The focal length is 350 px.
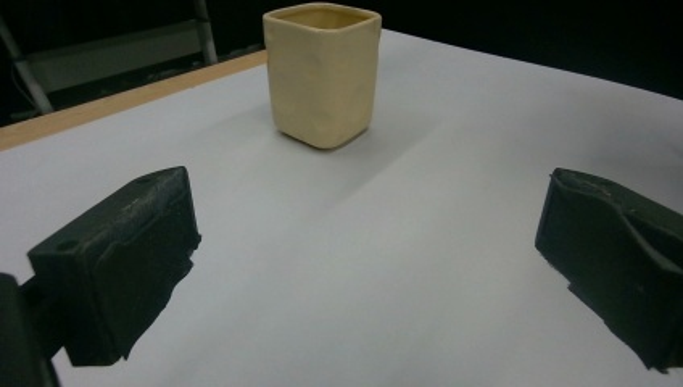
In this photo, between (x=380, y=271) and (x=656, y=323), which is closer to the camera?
(x=656, y=323)

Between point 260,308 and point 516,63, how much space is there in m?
0.530

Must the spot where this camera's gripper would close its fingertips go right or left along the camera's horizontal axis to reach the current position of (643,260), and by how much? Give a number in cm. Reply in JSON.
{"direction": "right", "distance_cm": 4.4}

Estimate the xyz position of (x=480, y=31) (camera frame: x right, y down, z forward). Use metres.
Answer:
(0.265, -0.309, 0.663)

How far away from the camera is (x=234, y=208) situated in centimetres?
27.0

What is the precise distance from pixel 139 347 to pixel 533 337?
216 mm

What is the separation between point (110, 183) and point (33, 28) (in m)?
1.535

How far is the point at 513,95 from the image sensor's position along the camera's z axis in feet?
1.466

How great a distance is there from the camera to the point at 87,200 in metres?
0.272

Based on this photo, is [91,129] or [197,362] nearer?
[197,362]

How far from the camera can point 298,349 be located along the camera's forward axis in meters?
0.187

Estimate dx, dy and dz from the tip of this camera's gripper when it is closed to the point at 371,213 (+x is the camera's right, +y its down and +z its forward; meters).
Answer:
(0.013, 0.013, 0.159)

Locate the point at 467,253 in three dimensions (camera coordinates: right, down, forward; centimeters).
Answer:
(8.8, 4.2, 24.2)

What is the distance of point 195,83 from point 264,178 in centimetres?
27.8

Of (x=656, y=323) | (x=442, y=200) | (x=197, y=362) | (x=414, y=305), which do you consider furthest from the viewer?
(x=442, y=200)

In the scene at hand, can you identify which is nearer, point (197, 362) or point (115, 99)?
point (197, 362)

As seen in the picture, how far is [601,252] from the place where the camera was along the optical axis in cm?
7.0

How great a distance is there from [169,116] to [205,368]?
29.2 centimetres

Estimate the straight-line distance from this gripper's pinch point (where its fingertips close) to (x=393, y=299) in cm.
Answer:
12.1

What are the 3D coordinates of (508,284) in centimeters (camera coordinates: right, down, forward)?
(10.7, 5.8, 22.4)

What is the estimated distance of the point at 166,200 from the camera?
2.87 inches

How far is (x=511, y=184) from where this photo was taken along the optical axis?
305 millimetres

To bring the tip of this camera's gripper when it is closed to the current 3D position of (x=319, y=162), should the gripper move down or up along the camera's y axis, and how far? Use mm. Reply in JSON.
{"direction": "up", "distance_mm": 31}

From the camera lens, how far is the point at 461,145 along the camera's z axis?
0.352 m

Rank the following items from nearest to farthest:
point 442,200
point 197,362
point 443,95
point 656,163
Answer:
point 197,362 → point 442,200 → point 656,163 → point 443,95

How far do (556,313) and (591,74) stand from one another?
0.539m

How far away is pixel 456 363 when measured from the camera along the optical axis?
18.3 centimetres
